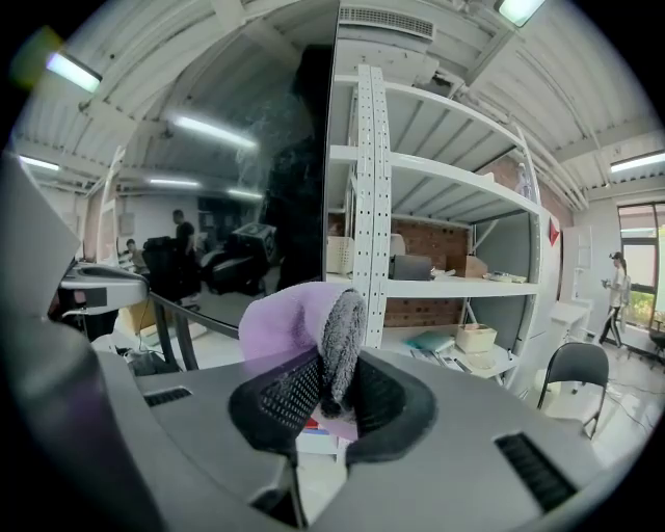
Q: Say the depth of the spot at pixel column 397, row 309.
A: The depth is 115.2 cm.
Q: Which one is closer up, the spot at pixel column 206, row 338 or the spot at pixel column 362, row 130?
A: That would be the spot at pixel column 362, row 130.
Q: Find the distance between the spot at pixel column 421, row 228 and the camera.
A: Estimated at 109.3 cm.
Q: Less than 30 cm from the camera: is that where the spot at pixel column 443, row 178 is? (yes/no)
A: No.
